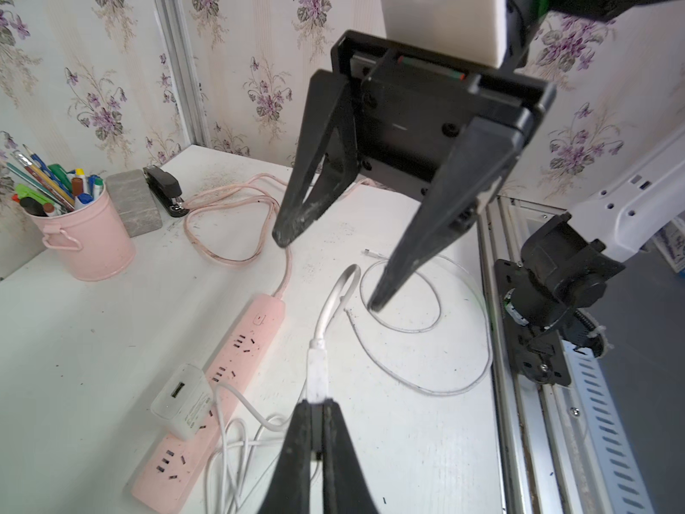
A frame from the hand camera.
closer: pixel (x=266, y=85) or pixel (x=539, y=332): pixel (x=539, y=332)
estimated depth of pixel (x=20, y=138): 0.41 m
farther object (pixel (x=507, y=385) | pixel (x=463, y=60)): pixel (x=507, y=385)
camera-nearest of pixel (x=230, y=460) and pixel (x=36, y=32): pixel (x=230, y=460)
true distance pixel (x=36, y=32) to pixel (x=507, y=385): 0.83 m
